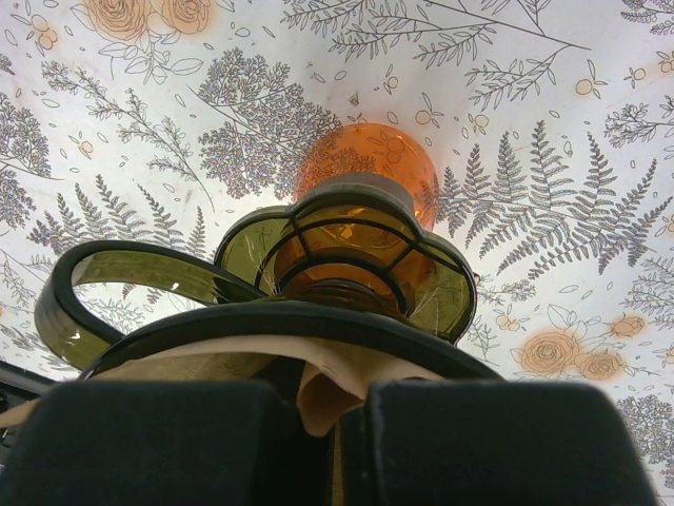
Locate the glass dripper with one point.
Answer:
(348, 251)

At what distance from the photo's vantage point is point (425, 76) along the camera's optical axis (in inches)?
9.11

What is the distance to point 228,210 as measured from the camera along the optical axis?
28.3 cm

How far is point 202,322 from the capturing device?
0.261ft

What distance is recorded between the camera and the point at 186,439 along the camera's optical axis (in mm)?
31

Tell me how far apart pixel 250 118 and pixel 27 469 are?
0.247 metres

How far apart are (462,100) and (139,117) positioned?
199 mm

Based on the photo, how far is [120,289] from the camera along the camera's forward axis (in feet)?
1.068

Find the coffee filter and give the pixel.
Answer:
(335, 382)

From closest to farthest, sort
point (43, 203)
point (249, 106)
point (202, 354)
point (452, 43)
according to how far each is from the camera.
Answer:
point (202, 354) < point (452, 43) < point (249, 106) < point (43, 203)

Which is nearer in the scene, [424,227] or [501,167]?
[501,167]

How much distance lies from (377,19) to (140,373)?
0.711 feet

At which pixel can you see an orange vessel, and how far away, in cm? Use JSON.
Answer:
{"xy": [363, 158], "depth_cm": 25.5}

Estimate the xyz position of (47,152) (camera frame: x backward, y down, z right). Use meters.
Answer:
(-0.277, -0.071, -0.199)

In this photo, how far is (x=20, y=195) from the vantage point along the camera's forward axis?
0.968 ft

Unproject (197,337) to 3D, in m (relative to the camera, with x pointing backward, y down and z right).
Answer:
(-0.079, 0.016, -0.028)

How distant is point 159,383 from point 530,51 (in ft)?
0.824

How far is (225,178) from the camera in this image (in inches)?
10.73

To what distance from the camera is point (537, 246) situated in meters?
0.271

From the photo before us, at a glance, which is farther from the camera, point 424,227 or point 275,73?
point 424,227
